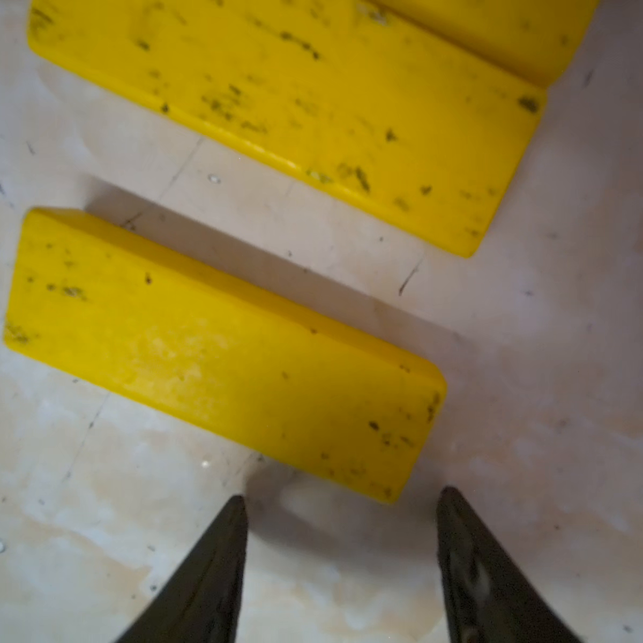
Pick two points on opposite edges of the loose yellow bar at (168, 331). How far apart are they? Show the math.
Real size: about 9.3 cm
Edges: (14, 267), (426, 439)
Size in the image = sqrt((426 - 14)^2 + (439 - 267)^2) = 446 px
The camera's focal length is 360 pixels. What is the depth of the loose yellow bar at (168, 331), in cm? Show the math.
Depth = focal length * real size / size in the image = 360 * 9.3 / 446 = 7.5 cm
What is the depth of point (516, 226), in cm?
8.3
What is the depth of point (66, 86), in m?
0.080
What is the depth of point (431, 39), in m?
0.063
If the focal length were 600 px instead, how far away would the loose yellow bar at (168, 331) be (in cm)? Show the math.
Depth = focal length * real size / size in the image = 600 * 9.3 / 446 = 12.5 cm
